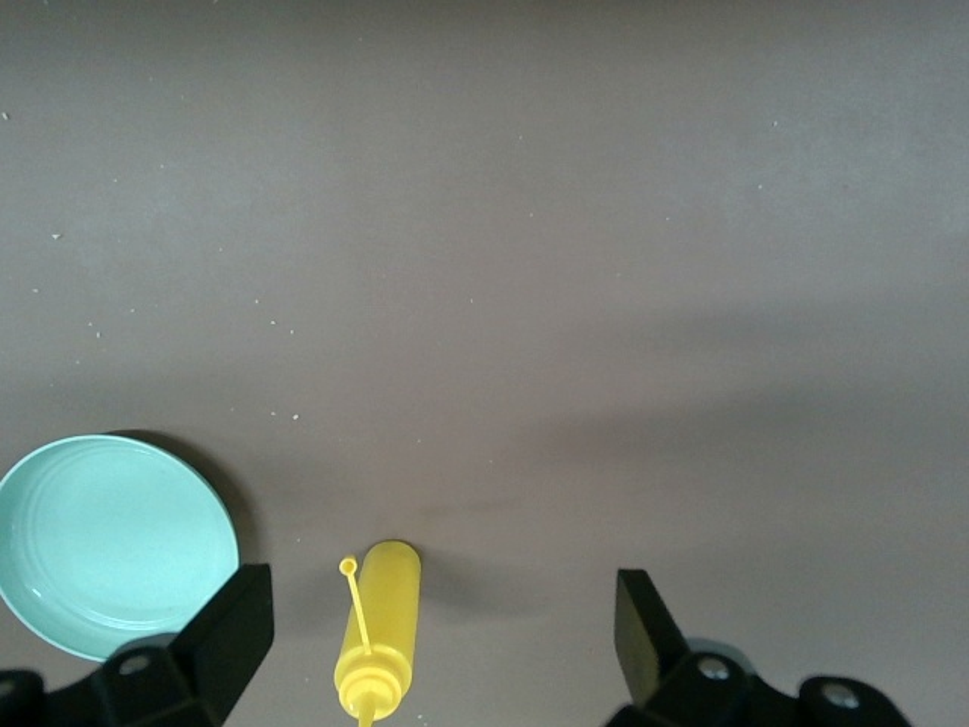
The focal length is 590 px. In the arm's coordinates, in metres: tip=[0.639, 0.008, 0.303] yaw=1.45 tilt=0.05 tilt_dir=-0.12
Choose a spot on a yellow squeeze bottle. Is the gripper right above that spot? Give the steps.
Yellow squeeze bottle: pixel (374, 665)
Spot straight below the gripper: (470, 378)
Gap right in the picture ≈ -0.057 m
Gap up in the picture ≈ -0.149 m
Picture right, in the arm's axes = (cos(yaw), sin(yaw)) = (cos(1.45), sin(1.45)) = (0.121, 0.993)
Picture up, in the arm's axes = (-sin(yaw), cos(yaw)) = (-0.993, 0.121)
Move = gap right · picture right + gap up · picture up = -0.057 · (0.121, 0.993) + (-0.149) · (-0.993, 0.121) = (0.141, -0.075) m
Target = tip + move = (0.639, 0.008) + (0.141, -0.075) = (0.780, -0.067) m
Distance to move = √(0.141² + (-0.075)²) = 0.160 m
Lined up (within 0.02 m)? 0.160 ≥ 0.02, so no
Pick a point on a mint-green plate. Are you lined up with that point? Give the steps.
Mint-green plate: pixel (118, 546)
Spot straight below the gripper: (470, 378)
Gap right in the picture ≈ -0.296 m
Gap up in the picture ≈ -0.140 m
Picture right, in the arm's axes = (cos(yaw), sin(yaw)) = (cos(1.45), sin(1.45)) = (0.121, 0.993)
Picture up, in the arm's axes = (-sin(yaw), cos(yaw)) = (-0.993, 0.121)
Move = gap right · picture right + gap up · picture up = -0.296 · (0.121, 0.993) + (-0.140) · (-0.993, 0.121) = (0.103, -0.311) m
Target = tip + move = (0.639, 0.008) + (0.103, -0.311) = (0.742, -0.303) m
Distance to move = √(0.103² + (-0.311)²) = 0.328 m
Lined up (within 0.02 m)? 0.328 ≥ 0.02, so no
